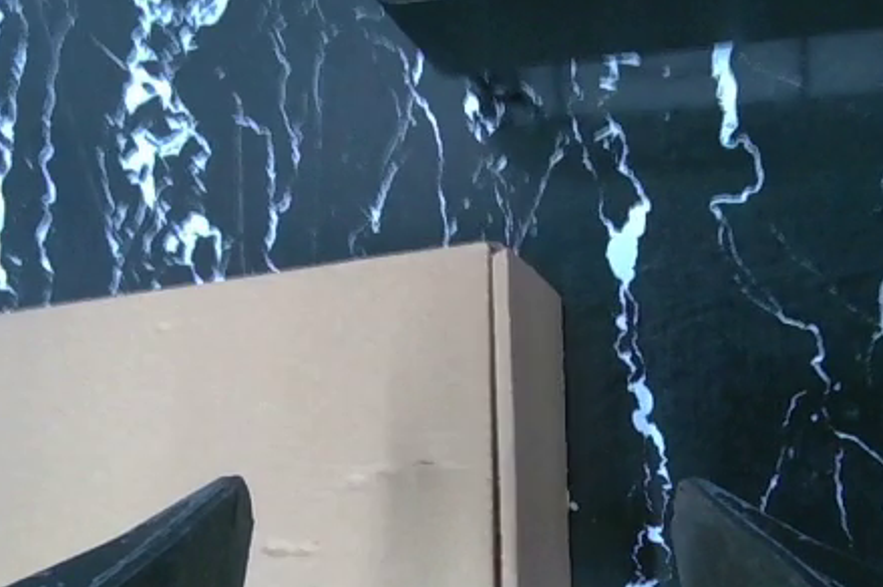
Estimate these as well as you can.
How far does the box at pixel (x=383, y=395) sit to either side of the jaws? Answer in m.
left: 0.023

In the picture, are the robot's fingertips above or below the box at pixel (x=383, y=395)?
below

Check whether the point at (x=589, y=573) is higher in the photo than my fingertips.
no

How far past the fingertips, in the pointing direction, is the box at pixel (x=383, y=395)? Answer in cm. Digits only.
6.6

